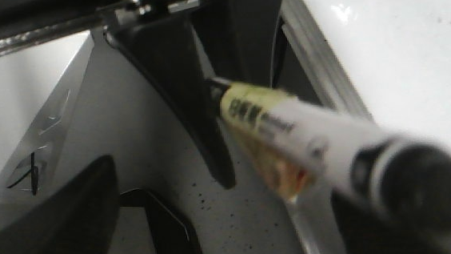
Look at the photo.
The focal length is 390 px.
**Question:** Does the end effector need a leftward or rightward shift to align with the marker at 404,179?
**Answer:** Right, no doubt.

